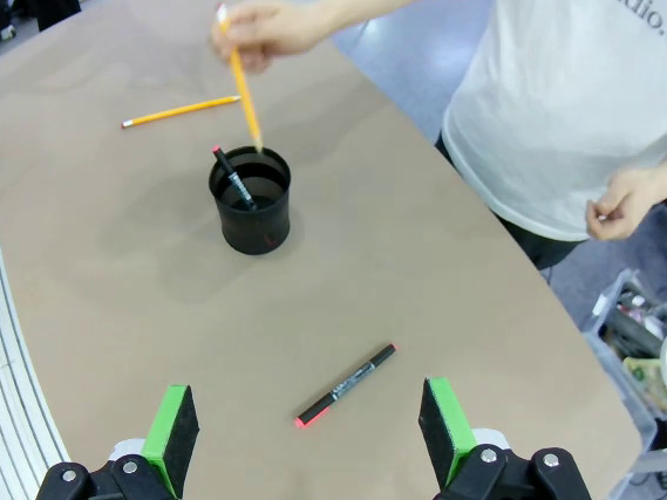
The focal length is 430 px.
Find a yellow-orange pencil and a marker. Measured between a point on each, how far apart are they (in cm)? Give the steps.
Yellow-orange pencil: at (130, 123), depth ≈ 56.1 cm
Marker: at (320, 406), depth ≈ 42.0 cm
Gap in the image plane ≈ 44.6 cm
Depth gap = 56.1 - 42.0 = 14.1 cm
Total distance = √(gap in the image plane² + depth gap²) = √(44.6² + 14.1²) = 46.8 cm
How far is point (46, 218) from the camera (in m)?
0.50
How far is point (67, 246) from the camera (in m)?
0.49
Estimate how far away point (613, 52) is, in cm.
34.3
